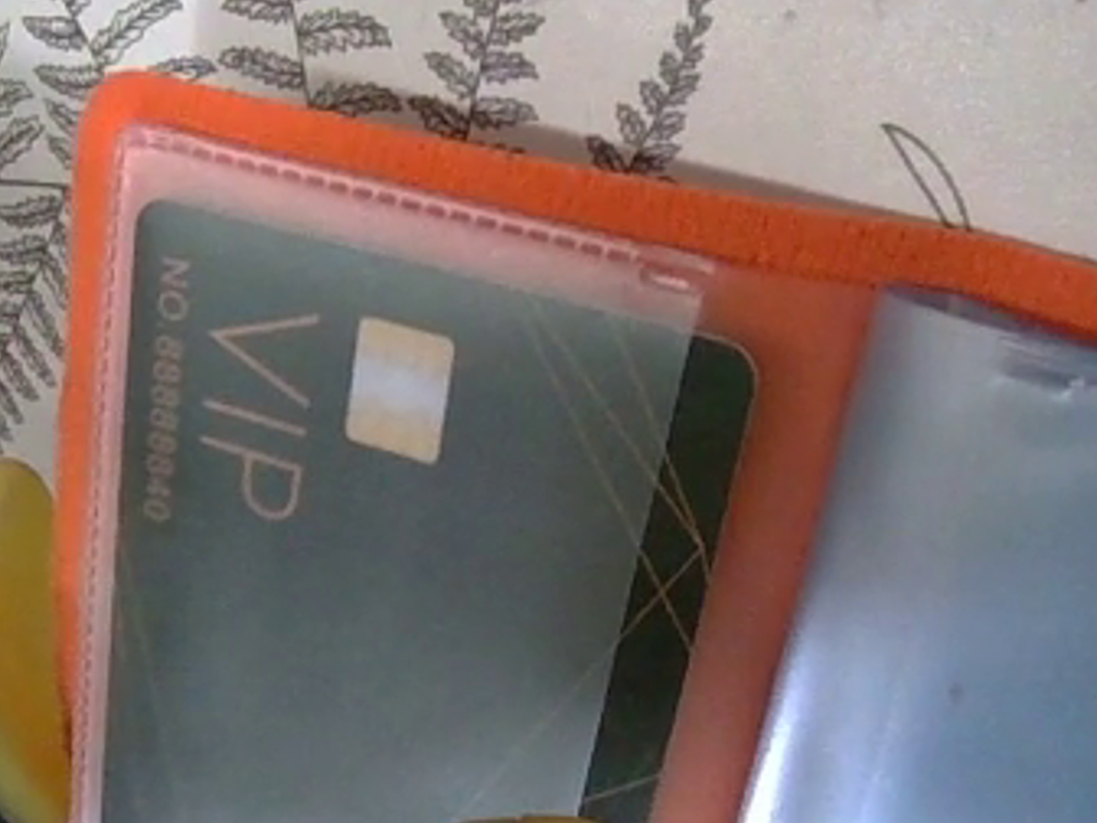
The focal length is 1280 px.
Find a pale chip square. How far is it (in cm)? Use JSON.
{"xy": [406, 364], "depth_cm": 10.7}
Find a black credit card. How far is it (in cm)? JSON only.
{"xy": [390, 618], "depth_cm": 11.4}
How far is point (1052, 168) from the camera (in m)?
0.092
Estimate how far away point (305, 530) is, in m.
0.115
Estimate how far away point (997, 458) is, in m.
0.092
